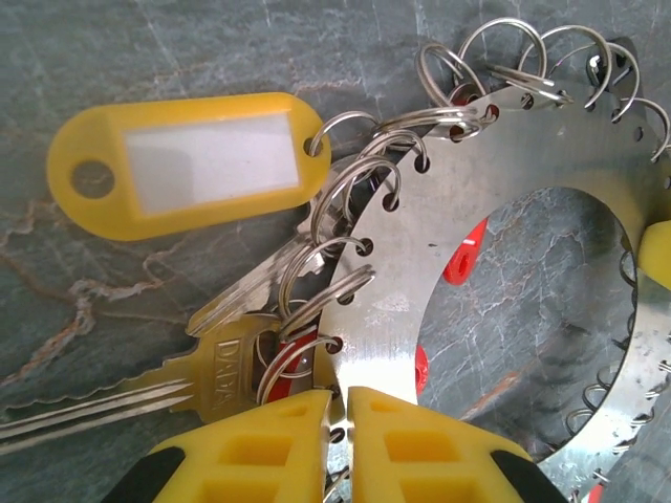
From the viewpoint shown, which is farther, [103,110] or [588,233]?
[588,233]

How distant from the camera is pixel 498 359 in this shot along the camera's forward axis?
13.7 cm

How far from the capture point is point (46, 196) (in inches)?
2.57

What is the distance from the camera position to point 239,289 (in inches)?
3.34

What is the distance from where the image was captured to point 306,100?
8.4 cm

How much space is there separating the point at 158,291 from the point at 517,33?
0.111 metres

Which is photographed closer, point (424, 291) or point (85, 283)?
point (85, 283)

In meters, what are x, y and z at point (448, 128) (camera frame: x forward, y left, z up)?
(0.097, -0.028, 0.029)

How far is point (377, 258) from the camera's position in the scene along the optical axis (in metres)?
0.093

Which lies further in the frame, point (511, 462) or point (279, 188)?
point (279, 188)

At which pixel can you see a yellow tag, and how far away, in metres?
(189, 161), 0.073 metres

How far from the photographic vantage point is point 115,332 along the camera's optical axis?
75 millimetres

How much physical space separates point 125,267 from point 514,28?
0.112m

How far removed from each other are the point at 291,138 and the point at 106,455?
0.233 ft

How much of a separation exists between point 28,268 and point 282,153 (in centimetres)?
4.7

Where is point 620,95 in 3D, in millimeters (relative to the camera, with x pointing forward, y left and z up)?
(137, -97, 53)

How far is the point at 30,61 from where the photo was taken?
2.40 inches

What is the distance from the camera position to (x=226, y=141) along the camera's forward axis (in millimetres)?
75
